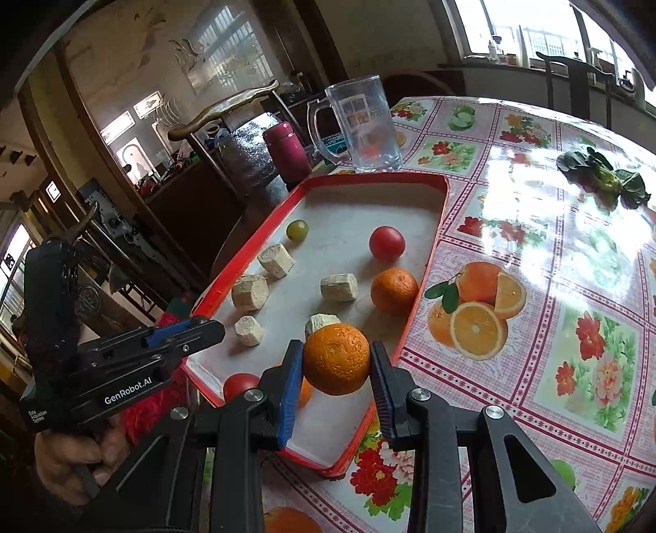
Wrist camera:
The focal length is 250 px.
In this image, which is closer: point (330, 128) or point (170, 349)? Point (170, 349).
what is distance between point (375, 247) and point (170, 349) 18.5 cm.
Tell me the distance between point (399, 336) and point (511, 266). 12.1 cm.
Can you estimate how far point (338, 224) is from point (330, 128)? 149.5 cm.
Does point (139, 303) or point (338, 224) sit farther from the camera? Point (139, 303).
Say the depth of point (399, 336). 18.1 cm.
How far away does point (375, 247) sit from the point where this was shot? 22.5 cm.
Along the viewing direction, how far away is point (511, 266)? 18.4 cm.
